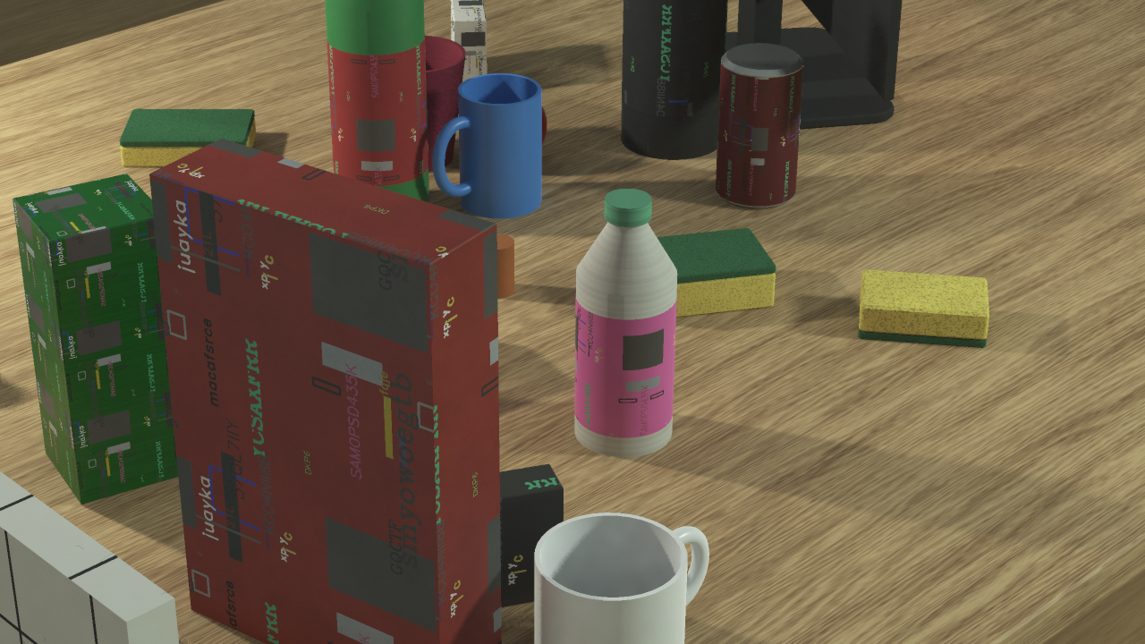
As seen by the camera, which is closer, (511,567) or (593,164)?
(511,567)

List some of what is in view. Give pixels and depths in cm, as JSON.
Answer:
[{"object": "box", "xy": [470, 34], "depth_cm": 193.8}, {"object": "sponge", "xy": [923, 309], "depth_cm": 155.1}]

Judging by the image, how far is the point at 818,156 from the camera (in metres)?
1.85

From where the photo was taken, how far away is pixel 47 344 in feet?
4.42

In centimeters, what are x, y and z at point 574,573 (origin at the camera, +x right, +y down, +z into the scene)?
(0.1, 14.4, 123.5)

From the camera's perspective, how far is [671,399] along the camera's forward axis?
1430 millimetres

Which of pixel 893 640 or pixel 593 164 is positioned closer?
pixel 893 640

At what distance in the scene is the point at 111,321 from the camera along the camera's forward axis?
1.33 metres

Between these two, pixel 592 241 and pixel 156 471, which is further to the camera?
pixel 592 241

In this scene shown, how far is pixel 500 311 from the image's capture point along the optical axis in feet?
5.26

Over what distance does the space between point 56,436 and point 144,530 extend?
9.3cm

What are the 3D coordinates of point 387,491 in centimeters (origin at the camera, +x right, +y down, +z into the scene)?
(-9.7, 8.9, 113.1)

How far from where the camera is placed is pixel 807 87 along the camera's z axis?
196.2cm

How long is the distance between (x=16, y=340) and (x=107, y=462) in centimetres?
23.2

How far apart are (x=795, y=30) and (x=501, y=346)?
66.5 cm

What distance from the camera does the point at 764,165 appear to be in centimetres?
173.5

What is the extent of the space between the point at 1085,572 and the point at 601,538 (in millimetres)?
309

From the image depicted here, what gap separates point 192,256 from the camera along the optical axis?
1144mm
